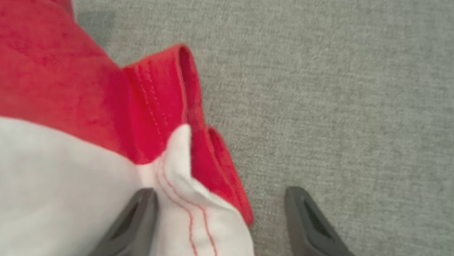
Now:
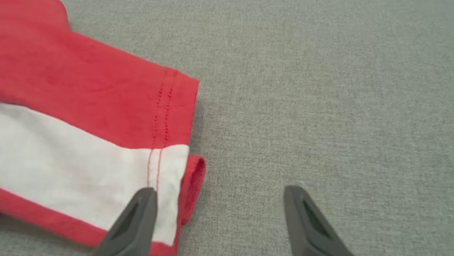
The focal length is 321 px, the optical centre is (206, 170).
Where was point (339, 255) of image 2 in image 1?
on the gripper
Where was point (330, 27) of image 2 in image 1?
out of view
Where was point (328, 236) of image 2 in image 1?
on the gripper
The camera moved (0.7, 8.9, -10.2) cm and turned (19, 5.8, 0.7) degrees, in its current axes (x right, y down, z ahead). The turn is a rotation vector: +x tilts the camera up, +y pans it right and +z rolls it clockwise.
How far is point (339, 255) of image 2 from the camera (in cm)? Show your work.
In image 1: it moves with the camera, so can't triangulate
Depth ≈ 7.8 cm
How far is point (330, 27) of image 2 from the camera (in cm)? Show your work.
In image 1: out of view, so can't triangulate
Depth ≈ 24.2 cm
